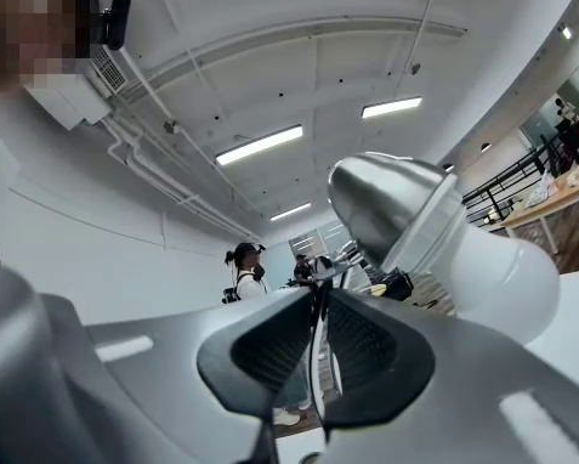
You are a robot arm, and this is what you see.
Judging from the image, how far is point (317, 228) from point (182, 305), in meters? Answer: 4.09
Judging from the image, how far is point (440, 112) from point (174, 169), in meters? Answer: 5.67
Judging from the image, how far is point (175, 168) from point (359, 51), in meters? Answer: 3.65
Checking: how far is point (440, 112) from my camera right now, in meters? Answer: 2.65
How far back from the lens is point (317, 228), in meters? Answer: 5.60
